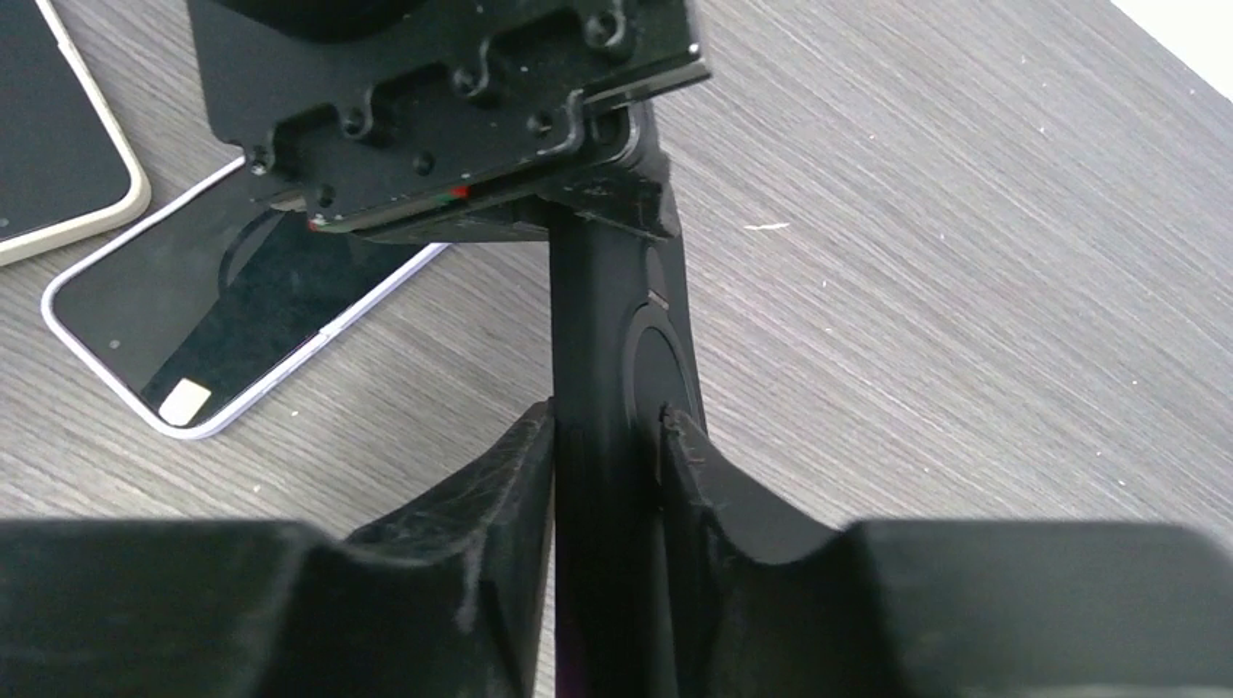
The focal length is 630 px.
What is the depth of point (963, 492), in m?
0.324
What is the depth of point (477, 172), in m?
0.094
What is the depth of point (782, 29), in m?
0.354
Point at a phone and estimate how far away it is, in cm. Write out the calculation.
Location: (220, 291)
Endpoints: (178, 200), (306, 358)
Span in pixels = √((306 − 178)² + (358 − 200)²) = 203 px
True span ≈ 7.6 cm
Distance = focal length × true span ÷ span in pixels = 630 × 7.6 ÷ 203 = 23.6 cm
